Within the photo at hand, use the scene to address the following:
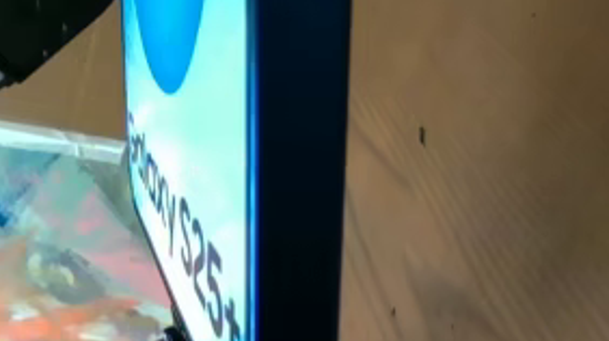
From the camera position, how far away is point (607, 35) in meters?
0.368

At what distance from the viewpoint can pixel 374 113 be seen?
22.18 inches

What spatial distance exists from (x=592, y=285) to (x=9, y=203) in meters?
0.831

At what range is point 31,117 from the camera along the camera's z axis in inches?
34.53

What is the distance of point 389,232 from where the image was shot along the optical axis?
51.9 cm

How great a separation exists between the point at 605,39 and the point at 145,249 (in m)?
0.830

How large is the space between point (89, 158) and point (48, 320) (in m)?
0.324

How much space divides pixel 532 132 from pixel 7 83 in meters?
0.286

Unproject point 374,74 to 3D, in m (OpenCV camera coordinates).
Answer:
(0.054, -0.077, 0.572)

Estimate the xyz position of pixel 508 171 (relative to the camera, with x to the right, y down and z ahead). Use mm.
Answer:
(112, 0, 418)

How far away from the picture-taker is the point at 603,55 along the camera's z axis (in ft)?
1.211

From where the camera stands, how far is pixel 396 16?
555 mm

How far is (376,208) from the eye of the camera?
0.539 metres

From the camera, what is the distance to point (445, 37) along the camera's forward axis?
49.1 cm

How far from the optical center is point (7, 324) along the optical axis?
3.584 ft

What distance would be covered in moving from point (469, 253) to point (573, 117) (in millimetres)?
102

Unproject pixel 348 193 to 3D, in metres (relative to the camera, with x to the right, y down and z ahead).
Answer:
(0.033, 0.018, 0.580)
